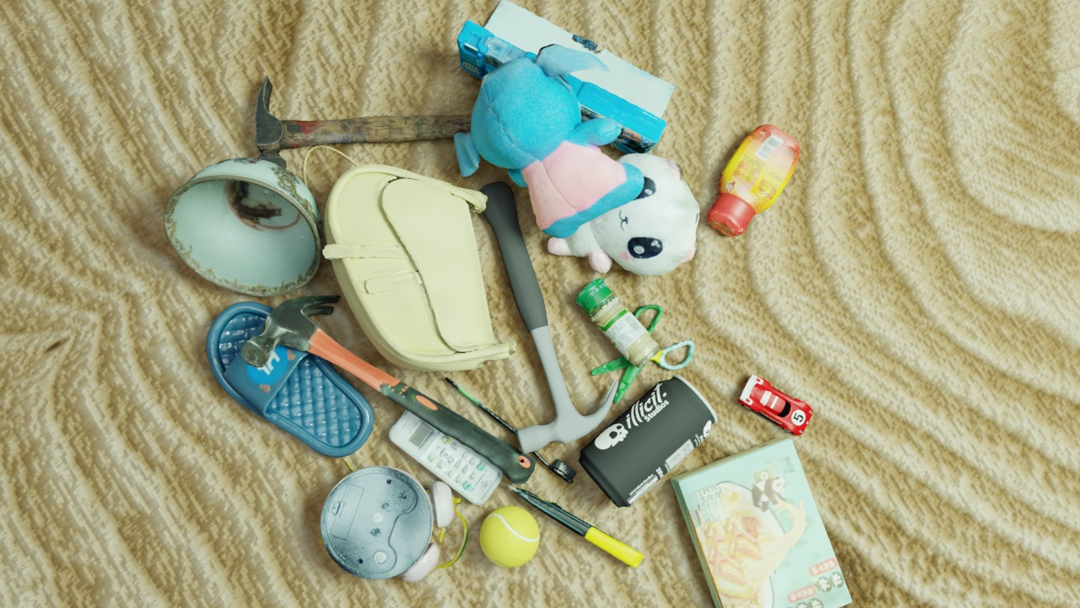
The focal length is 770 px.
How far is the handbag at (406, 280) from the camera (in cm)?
83.0
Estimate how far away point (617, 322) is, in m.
0.862
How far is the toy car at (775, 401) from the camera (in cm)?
90.2
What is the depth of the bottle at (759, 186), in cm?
91.5
